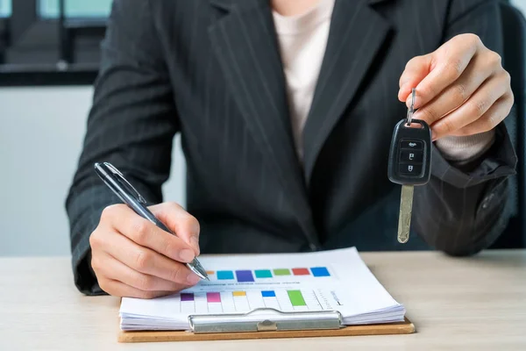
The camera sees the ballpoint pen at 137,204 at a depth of 85 centimetres.
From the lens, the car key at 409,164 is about 83 centimetres away.
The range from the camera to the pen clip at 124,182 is 87 centimetres.
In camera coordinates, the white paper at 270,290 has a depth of 85 centimetres.
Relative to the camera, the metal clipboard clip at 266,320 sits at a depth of 78 centimetres.
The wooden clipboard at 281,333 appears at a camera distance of 78 centimetres.
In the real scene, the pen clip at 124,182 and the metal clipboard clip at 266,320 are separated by 18 centimetres, point to point.
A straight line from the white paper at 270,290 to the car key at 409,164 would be 15 centimetres long.
